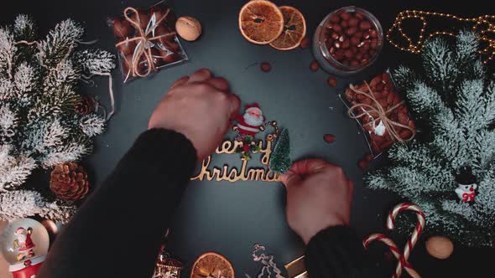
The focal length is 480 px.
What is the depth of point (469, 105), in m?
0.607
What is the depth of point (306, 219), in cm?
66.8
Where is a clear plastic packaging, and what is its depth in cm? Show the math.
Location: (379, 113)
Endpoints: (360, 84), (398, 141)
Apparent span = √((398 - 360)² + (141 - 84)²) = 69 px
Real span ≈ 9.7 cm
Distance from the camera = focal length × real span / apparent span = 480 × 9.7 / 69 = 67.5 cm
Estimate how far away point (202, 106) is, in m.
0.668
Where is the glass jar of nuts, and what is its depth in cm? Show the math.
Location: (347, 41)
Endpoints: (319, 63), (377, 19)
Apparent span = √((377 - 319)² + (63 - 19)²) = 73 px
Real span ≈ 10.1 cm
Distance from the camera = focal length × real span / apparent span = 480 × 10.1 / 73 = 66.4 cm
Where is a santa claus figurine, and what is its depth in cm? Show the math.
Location: (250, 120)
Endpoints: (242, 134), (258, 105)
Apparent span = √((258 - 242)² + (134 - 105)²) = 33 px
Real span ≈ 4.7 cm
Distance from the camera = focal length × real span / apparent span = 480 × 4.7 / 33 = 68.4 cm
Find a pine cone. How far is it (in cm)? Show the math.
Location: (69, 182)
Endpoints: (54, 169), (85, 195)
Apparent span = √((85 - 54)² + (195 - 169)²) = 40 px
Real span ≈ 5.6 cm
Distance from the camera = focal length × real span / apparent span = 480 × 5.6 / 40 = 67.2 cm
